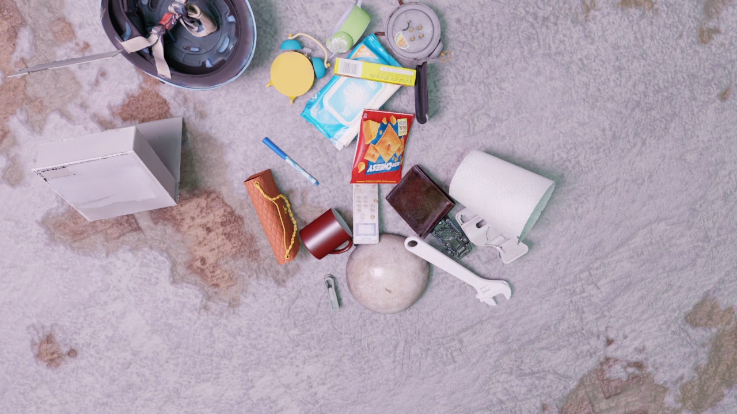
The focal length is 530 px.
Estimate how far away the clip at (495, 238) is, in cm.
108.7
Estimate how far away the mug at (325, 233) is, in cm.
108.1
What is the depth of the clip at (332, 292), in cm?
112.2
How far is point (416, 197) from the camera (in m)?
1.04
